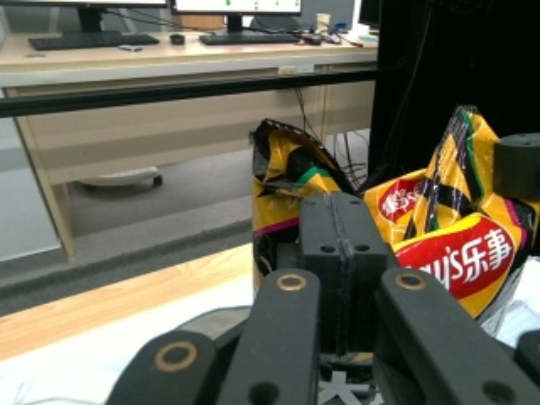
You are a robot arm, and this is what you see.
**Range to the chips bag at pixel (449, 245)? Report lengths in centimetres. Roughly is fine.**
Approx. 11 cm

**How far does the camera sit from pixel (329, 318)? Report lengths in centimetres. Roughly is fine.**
Approx. 8 cm

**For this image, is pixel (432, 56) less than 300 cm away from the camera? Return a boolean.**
True

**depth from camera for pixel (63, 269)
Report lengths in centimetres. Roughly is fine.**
Approx. 142 cm

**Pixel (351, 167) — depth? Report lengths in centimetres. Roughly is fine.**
Approx. 199 cm

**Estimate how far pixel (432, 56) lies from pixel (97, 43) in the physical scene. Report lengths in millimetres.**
Approx. 1267 mm

